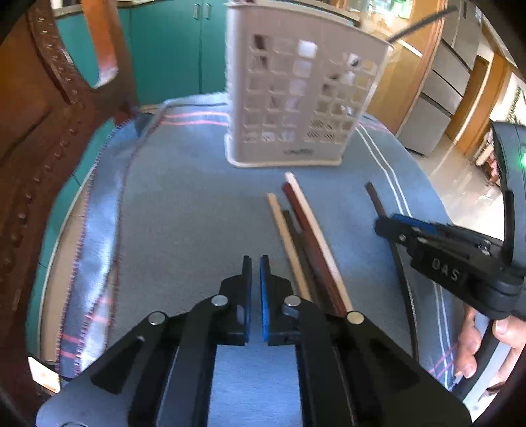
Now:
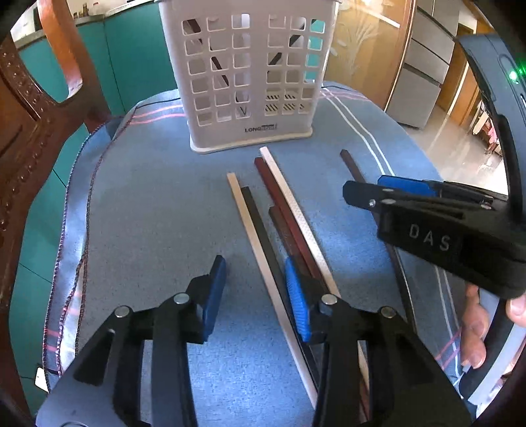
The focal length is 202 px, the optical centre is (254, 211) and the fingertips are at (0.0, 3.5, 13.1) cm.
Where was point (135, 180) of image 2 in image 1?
[171, 184]
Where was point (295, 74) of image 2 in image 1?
[340, 107]
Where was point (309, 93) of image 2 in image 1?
[348, 126]
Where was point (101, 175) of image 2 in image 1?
[133, 174]
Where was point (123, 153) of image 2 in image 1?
[155, 154]
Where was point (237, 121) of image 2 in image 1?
[279, 143]
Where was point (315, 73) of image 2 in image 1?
[356, 108]
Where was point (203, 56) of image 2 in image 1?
[264, 76]
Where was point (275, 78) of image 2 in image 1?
[323, 108]
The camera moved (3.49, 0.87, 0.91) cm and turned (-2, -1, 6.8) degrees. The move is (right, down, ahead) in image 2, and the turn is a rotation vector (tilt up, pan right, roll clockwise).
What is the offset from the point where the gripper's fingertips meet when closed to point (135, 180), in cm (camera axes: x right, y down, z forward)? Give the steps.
In image 1: (171, 184)
Lens distortion: too large to triangulate
Depth by eye ≈ 16.2 cm
Right of the camera ≈ -10.9 cm
Down from the camera ≈ -2.9 cm
Offset = (right, down, depth) - fingertips = (-10.9, -2.9, 16.2) - (0.0, 3.5, 13.1) = (-10.9, -6.4, 3.1) cm
Is that point where the fingertips would close? no
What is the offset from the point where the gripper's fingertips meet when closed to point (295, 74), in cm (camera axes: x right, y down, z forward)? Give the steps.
In image 1: (340, 107)
Lens distortion: too large to triangulate
Depth by eye ≈ 14.5 cm
Right of the camera ≈ 3.6 cm
Down from the camera ≈ -12.1 cm
Offset = (right, down, depth) - fingertips = (3.6, -12.1, 14.5) - (0.0, 3.5, 13.1) = (3.6, -15.6, 1.4) cm
Is that point where the fingertips would close? no
